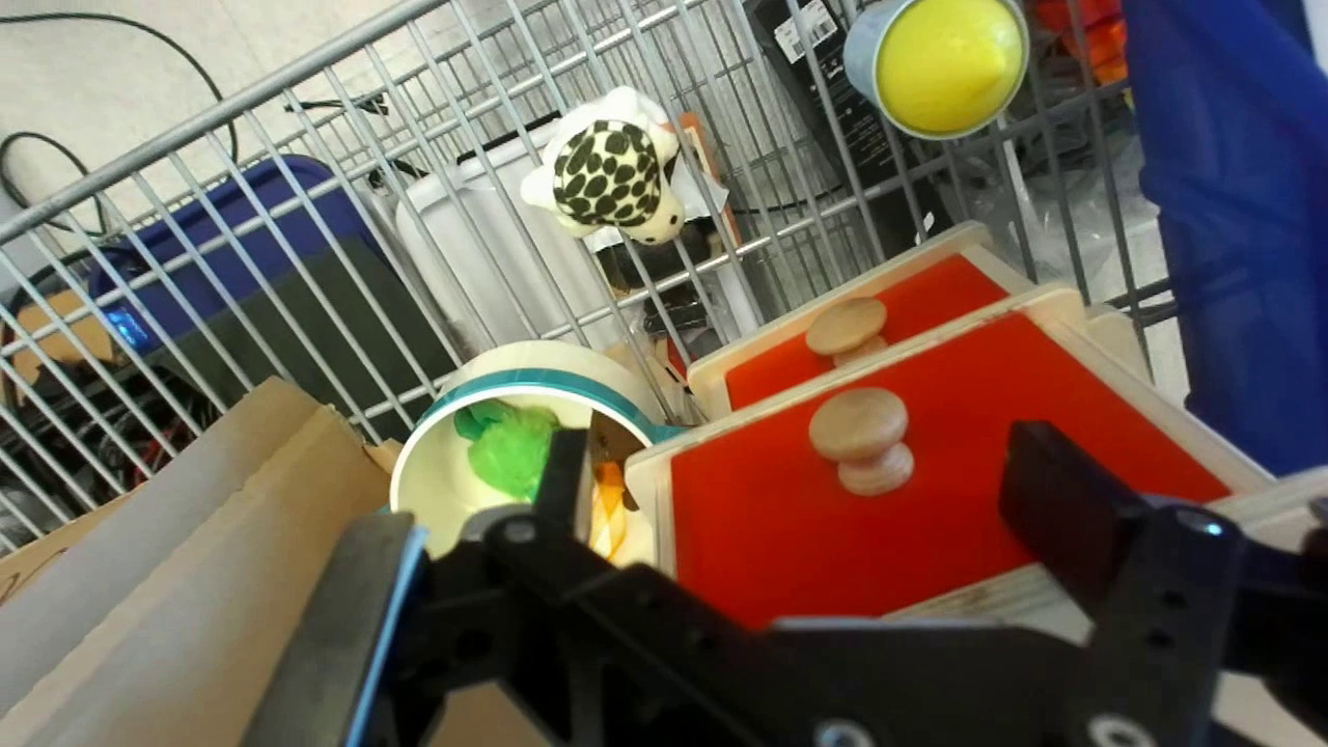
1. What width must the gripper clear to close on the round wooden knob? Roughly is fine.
2 cm.
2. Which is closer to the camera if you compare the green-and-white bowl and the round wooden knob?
The round wooden knob.
